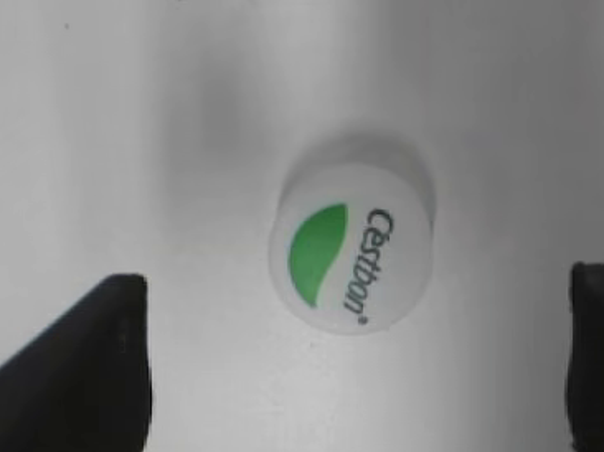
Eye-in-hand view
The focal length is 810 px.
how wide is the cap @ (349,248), more than 1.3 centimeters? Return JSON. -> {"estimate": true}
Tell me the distance from the camera to the cap @ (349,248). Use centimeters. Return JSON. -> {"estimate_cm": 14.9}
